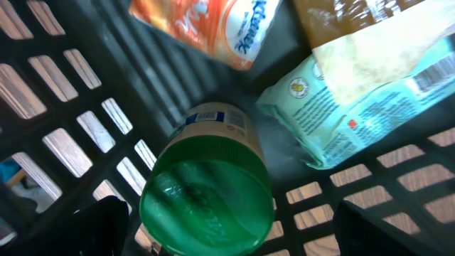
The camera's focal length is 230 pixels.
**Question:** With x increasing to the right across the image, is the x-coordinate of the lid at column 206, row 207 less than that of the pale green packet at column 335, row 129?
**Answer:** Yes.

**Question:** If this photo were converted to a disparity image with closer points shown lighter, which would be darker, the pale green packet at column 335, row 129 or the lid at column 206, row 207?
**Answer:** The pale green packet.

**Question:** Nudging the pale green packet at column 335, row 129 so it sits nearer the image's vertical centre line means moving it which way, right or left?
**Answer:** Left.

